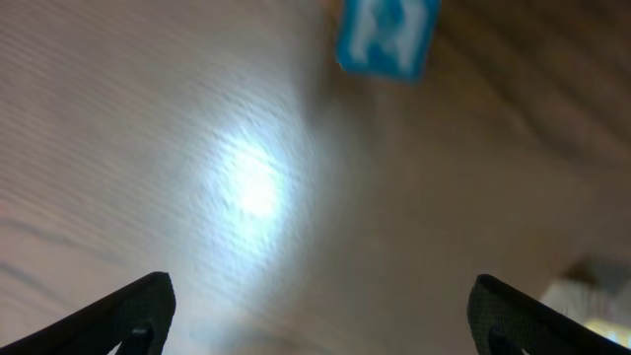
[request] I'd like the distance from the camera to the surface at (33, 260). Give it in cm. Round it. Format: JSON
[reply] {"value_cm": 22}
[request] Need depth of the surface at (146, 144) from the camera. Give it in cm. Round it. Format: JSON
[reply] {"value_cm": 17}
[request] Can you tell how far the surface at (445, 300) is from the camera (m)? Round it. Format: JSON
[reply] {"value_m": 0.19}
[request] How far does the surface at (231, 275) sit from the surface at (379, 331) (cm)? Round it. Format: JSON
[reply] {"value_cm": 10}
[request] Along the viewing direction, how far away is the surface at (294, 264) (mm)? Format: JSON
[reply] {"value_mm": 194}
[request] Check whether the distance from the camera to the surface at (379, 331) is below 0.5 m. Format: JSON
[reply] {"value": true}
